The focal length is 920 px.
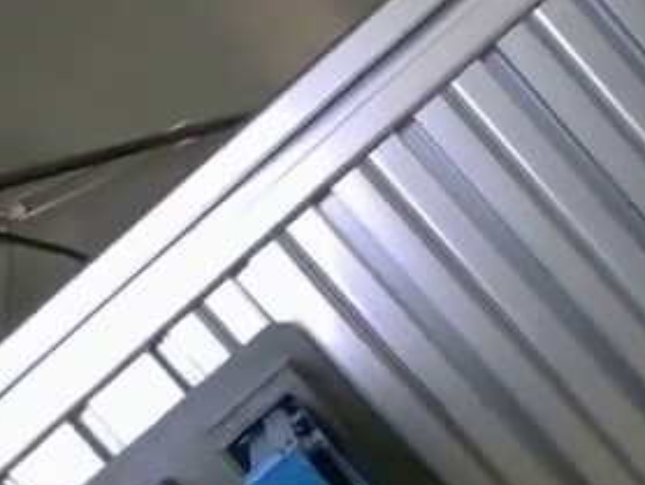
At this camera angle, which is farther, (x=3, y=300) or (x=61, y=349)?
(x=3, y=300)

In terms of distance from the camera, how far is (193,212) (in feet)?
1.101

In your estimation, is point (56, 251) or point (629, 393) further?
point (56, 251)

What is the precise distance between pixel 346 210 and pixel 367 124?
0.105 ft

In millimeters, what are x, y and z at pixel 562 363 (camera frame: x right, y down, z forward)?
(87, 45, 340)

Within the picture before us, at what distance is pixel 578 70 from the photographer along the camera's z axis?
35.2cm

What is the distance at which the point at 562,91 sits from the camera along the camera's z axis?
350 millimetres

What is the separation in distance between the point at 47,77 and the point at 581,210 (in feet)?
3.027

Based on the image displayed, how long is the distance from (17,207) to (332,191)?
2.732 feet

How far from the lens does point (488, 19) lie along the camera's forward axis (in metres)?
0.350

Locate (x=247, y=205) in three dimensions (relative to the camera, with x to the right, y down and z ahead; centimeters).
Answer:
(-2.8, -1.3, 33.7)

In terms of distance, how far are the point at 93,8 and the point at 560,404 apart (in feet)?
3.134

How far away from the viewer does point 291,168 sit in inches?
13.37

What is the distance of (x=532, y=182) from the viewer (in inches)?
13.64

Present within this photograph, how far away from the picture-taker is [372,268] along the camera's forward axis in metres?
0.339

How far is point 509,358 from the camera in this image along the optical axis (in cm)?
33.9

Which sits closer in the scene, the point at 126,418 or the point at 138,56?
the point at 126,418
